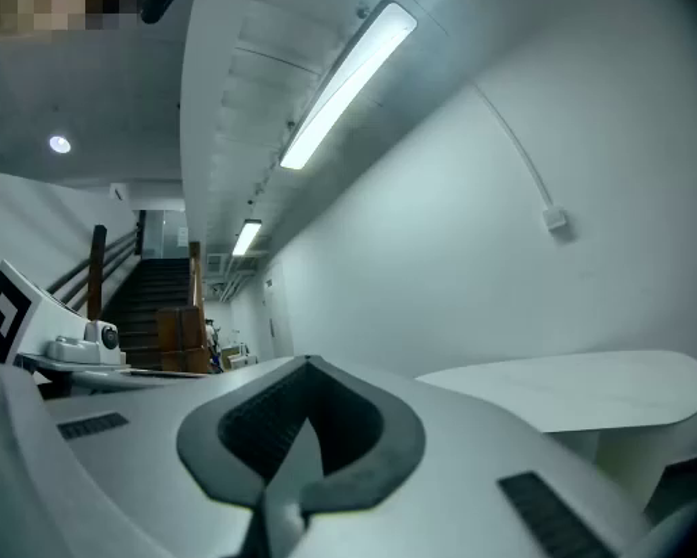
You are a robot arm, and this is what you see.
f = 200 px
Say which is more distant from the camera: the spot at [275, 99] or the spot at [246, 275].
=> spot at [246, 275]
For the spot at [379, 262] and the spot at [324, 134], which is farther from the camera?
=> spot at [379, 262]
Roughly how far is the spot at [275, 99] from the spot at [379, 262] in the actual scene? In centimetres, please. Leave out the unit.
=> 136.1
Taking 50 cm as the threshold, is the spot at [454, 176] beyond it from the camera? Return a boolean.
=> true
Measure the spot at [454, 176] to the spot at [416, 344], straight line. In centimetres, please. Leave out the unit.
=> 103.3
